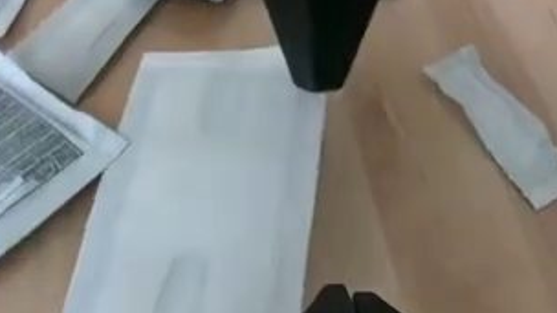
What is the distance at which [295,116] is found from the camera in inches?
6.95

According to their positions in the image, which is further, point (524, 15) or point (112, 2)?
point (524, 15)

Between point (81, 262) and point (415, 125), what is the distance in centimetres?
10.6

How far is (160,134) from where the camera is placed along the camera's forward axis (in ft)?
0.55

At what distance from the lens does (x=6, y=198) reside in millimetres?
147

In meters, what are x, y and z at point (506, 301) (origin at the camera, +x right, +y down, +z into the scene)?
(0.062, 0.039, 0.155)

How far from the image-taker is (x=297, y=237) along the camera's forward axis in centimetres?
15.5

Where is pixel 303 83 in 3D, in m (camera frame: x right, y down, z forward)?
(0.006, -0.018, 0.154)

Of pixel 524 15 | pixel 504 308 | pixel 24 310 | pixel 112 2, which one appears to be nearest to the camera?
pixel 24 310

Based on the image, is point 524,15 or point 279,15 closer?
point 279,15

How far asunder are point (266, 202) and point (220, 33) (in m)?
0.06

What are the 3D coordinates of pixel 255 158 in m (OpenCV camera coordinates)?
(-0.006, 0.001, 0.167)

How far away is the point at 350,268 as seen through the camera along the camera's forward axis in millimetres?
153

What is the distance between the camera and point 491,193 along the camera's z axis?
6.92 inches

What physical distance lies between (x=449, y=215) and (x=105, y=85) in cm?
10.6

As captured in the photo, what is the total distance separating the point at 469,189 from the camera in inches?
6.90

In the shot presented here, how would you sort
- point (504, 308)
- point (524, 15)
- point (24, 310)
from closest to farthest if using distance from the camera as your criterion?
point (24, 310) < point (504, 308) < point (524, 15)

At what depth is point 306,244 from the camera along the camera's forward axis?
154 mm

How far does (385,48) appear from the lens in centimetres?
20.5

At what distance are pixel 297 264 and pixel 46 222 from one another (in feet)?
0.21

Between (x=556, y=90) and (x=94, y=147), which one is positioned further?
(x=556, y=90)

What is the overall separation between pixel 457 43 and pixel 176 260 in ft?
0.42
